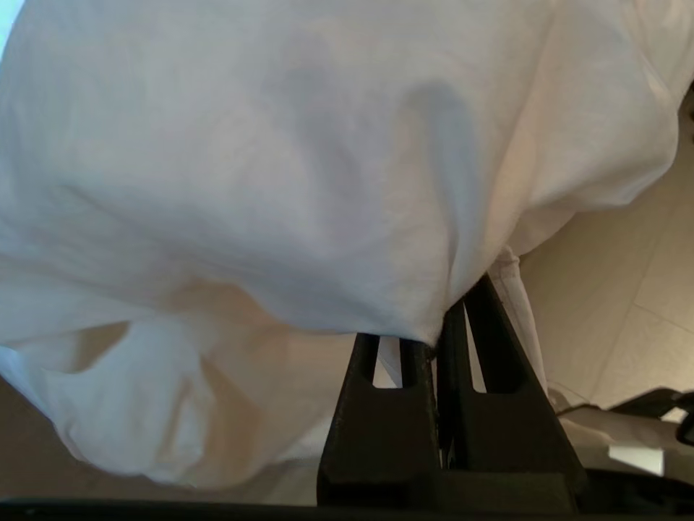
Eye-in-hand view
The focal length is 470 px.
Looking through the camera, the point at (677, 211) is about 1134 millimetres away.
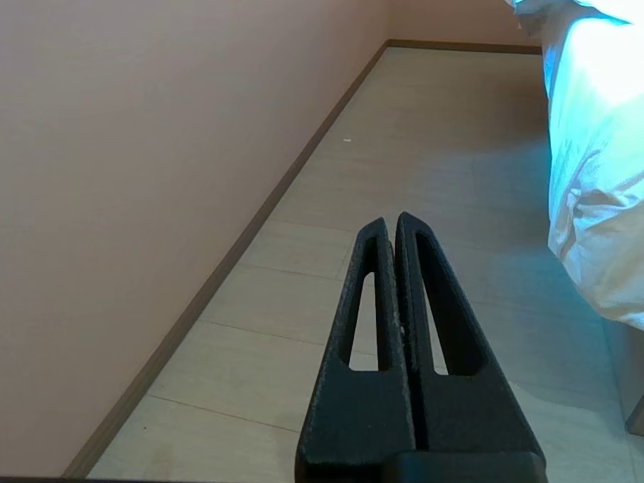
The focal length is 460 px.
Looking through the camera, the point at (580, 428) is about 758 millimetres away.
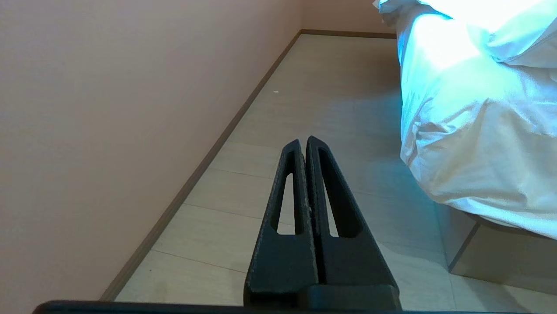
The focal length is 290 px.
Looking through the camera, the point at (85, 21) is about 544 millimetres away.
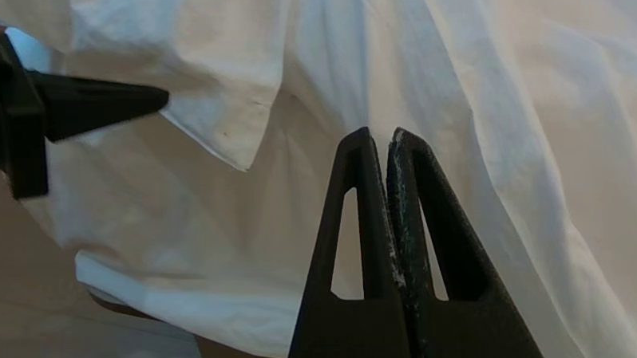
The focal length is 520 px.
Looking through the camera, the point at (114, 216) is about 524 millimetres away.
